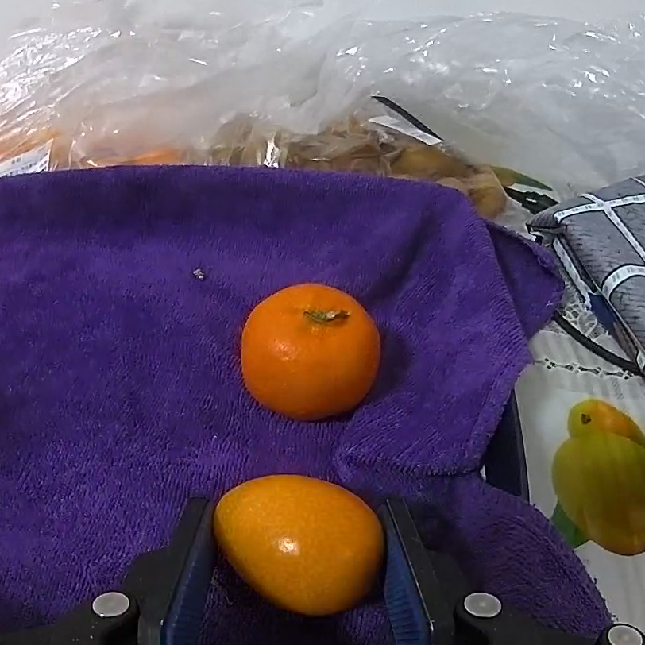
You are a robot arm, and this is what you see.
<question>If pixels are streamed from the bottom row upward, does the smooth oval kumquat at column 298, row 543 arrive before the tangerine at column 309, row 352?</question>
<answer>Yes</answer>
<question>To drop the purple towel at column 49, row 403 out of the shot soonest, which way should the camera pan, right or left?</question>
<answer>Right</answer>
